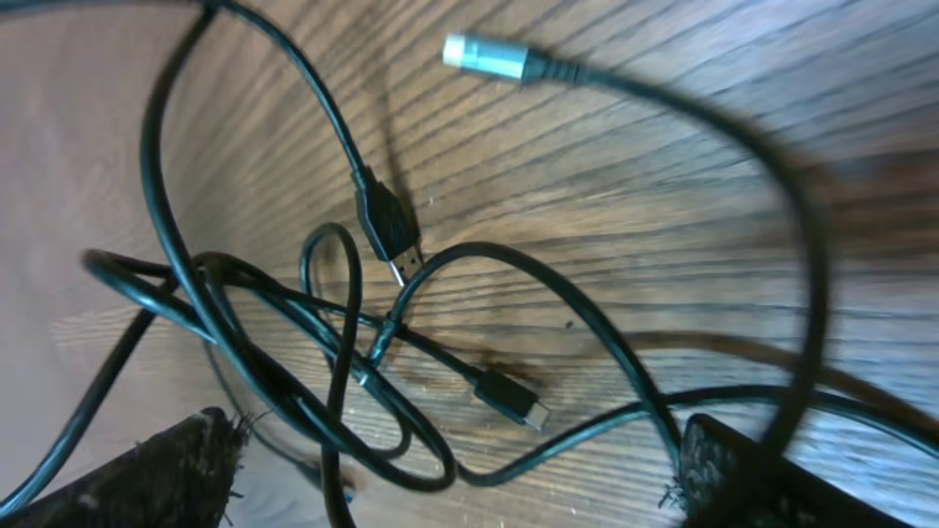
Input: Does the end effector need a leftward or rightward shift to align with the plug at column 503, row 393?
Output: right
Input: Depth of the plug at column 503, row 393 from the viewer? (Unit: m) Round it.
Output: 0.18
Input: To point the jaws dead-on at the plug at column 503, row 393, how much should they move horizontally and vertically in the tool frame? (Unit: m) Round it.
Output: 0.01 to the right, then 0.05 down
